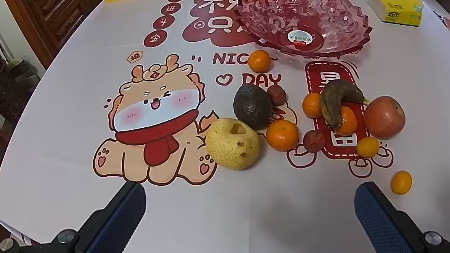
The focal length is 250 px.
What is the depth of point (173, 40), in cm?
52.0
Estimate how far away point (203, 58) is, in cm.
48.0
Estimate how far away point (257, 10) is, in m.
0.511
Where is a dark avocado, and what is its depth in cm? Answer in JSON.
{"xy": [251, 106], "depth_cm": 34.8}
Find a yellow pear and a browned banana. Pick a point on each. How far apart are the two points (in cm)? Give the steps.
Yellow pear: pixel (232, 143), depth ≈ 30.3 cm
Browned banana: pixel (336, 100), depth ≈ 33.8 cm
Offset across the image ≈ 15.5 cm
Depth offset = 33.8 - 30.3 = 3.5 cm
Distance = sqrt(offset across the image^2 + depth offset^2) = sqrt(15.5^2 + 3.5^2) = 15.9 cm
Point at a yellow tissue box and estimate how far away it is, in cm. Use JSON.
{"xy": [398, 7], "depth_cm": 53.3}
